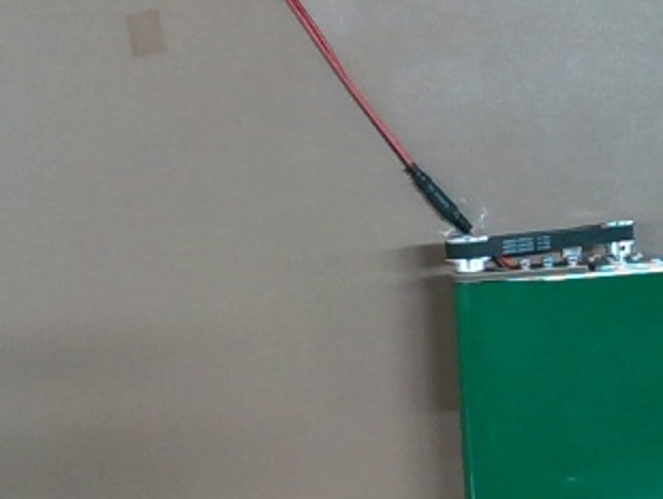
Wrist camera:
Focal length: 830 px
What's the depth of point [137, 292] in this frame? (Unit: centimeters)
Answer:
57.4 cm
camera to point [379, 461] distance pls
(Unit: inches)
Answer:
23.2 in
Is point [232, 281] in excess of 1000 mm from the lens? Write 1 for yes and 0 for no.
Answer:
0
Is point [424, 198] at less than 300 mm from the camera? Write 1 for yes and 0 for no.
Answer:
0
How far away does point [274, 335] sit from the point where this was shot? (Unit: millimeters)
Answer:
580 mm
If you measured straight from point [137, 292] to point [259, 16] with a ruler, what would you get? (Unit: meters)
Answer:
0.208 m
